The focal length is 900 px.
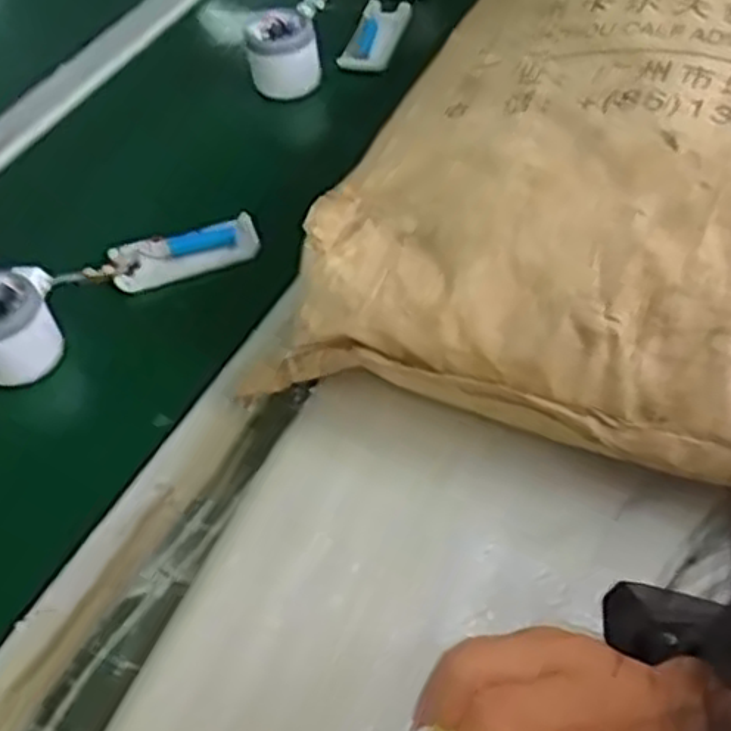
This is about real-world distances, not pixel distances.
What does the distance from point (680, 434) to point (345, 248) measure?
21.4cm

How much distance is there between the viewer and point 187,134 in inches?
30.00

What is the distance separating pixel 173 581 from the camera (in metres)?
0.49

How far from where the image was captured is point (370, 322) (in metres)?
0.51

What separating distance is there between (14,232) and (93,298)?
14.6 centimetres

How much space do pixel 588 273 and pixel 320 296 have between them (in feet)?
0.51

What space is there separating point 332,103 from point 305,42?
0.06 m

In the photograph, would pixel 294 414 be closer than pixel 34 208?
Yes

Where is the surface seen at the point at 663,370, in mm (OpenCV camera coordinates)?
(155, 3, 457)

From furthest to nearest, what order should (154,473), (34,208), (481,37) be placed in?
(34,208) → (481,37) → (154,473)

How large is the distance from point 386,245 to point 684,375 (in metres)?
0.18

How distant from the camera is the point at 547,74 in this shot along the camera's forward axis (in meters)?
0.54

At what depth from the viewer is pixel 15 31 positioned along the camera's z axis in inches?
58.32

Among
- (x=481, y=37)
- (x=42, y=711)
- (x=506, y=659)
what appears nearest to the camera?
(x=506, y=659)

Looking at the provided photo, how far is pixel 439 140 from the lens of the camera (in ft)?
1.78

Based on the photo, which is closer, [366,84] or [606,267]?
[606,267]

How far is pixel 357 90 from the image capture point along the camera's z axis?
0.82 m

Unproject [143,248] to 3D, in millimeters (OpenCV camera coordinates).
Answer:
(-159, -83, 668)

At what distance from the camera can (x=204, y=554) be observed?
1.630 ft

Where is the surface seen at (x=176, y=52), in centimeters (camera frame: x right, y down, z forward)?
(-15.0, -24.9, 75.5)

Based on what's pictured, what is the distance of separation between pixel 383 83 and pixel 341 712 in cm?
58.2

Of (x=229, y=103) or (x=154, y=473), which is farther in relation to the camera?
(x=229, y=103)

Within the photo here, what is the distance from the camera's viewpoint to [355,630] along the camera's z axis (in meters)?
0.45
